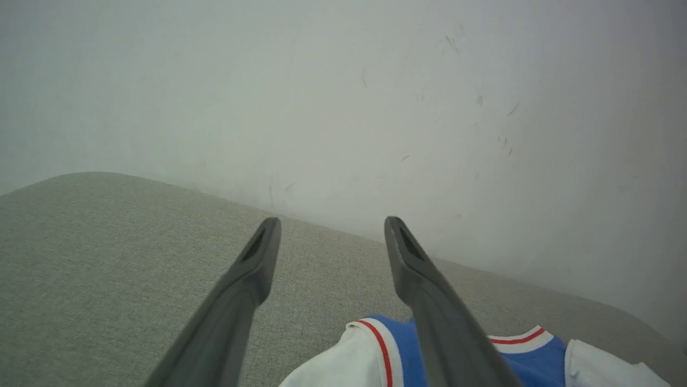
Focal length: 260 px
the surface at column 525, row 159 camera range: 49.1 cm
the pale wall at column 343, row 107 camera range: 46.9 cm
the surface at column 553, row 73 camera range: 43.3 cm
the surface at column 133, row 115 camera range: 48.9 cm
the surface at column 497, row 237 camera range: 55.9 cm
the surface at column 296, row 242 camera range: 35.5 cm
